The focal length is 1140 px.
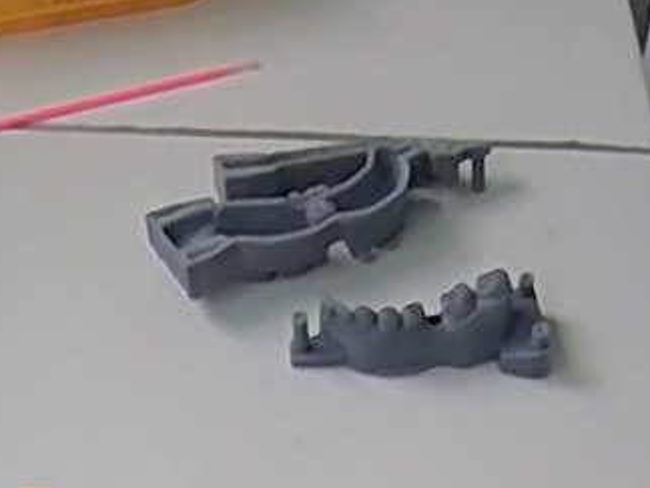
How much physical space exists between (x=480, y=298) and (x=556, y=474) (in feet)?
0.17

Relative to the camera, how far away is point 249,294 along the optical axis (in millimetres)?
345

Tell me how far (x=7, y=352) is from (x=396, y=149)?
5.22 inches

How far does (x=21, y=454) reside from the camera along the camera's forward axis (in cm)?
30.6

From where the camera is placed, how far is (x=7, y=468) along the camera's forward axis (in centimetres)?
30.3

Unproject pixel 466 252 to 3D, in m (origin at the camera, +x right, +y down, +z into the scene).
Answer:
(0.045, 0.002, 0.360)

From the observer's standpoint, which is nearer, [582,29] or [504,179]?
[504,179]

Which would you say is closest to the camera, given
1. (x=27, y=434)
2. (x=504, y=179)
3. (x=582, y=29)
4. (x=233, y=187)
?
(x=27, y=434)

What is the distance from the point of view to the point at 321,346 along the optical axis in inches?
12.78

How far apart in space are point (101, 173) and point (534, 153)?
0.14 meters

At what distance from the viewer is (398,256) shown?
0.36m

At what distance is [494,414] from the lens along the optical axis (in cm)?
31.2

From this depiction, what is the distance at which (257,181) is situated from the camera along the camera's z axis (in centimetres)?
35.0

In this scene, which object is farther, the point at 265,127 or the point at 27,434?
the point at 265,127

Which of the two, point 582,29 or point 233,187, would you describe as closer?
point 233,187

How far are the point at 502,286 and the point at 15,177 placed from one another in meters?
0.17

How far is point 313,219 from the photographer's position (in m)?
0.34

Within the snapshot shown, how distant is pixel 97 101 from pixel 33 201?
0.06m

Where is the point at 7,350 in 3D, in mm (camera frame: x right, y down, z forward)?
(-89, 30, 330)

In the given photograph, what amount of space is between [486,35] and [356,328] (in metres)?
0.19

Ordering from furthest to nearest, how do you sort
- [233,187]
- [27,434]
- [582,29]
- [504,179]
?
[582,29], [504,179], [233,187], [27,434]

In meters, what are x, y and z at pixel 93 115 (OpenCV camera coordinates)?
(-0.080, -0.044, 0.411)

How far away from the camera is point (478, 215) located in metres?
0.37
